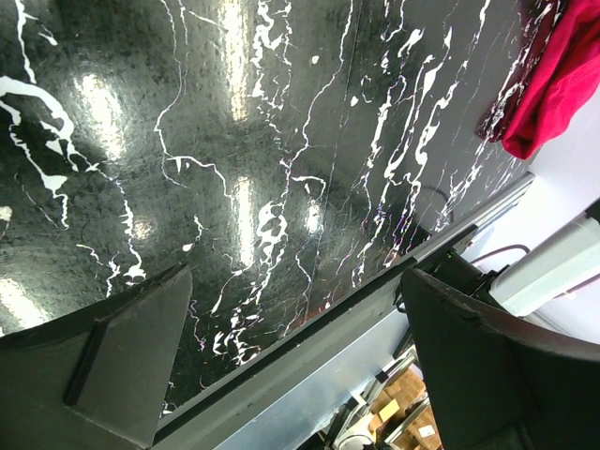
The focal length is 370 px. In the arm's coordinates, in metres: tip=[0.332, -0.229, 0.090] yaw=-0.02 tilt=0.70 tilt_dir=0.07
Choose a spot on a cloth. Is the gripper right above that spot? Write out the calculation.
Cloth: pixel (565, 79)
Where the gripper would land: (200, 180)
Offset right in the picture ≈ 0.413 m
Offset up in the picture ≈ -0.046 m, after correcting for the viewing angle (in raw pixels, the point is above the landing spot)
Picture right, in the arm's axes = (cos(yaw), sin(yaw)) = (cos(-0.02), sin(-0.02)) = (1.000, -0.020)
Picture up, in the arm's axes = (-sin(yaw), cos(yaw)) = (0.020, 1.000)
Move = offset right × picture right + offset up × picture up = 0.413 × (1.000, -0.020) + (-0.046) × (0.020, 1.000) = (0.412, -0.054) m
Target = tip + move = (0.332, -0.229) + (0.412, -0.054) = (0.744, -0.283) m
Distance to move = √(0.412² + (-0.054)²) = 0.416 m
Lined up (within 0.02 m)? 0.416 ≥ 0.02, so no
